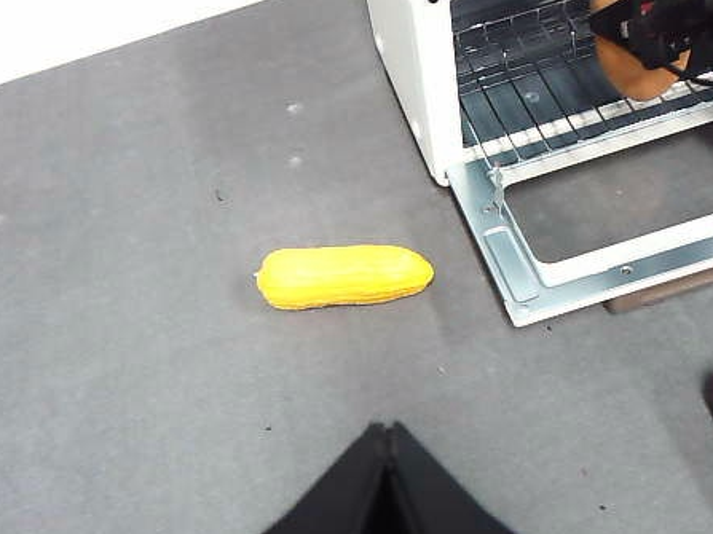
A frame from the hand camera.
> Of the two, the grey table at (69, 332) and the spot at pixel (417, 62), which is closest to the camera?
spot at pixel (417, 62)
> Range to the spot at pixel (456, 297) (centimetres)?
55.9
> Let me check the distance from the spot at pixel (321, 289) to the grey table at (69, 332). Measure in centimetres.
22.3
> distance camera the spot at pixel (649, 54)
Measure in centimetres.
47.8
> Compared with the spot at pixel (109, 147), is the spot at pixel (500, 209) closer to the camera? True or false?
True.
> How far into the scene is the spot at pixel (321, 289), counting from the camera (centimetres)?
55.2
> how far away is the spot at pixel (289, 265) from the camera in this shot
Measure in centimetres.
55.5
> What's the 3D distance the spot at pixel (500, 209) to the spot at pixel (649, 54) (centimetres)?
14.7
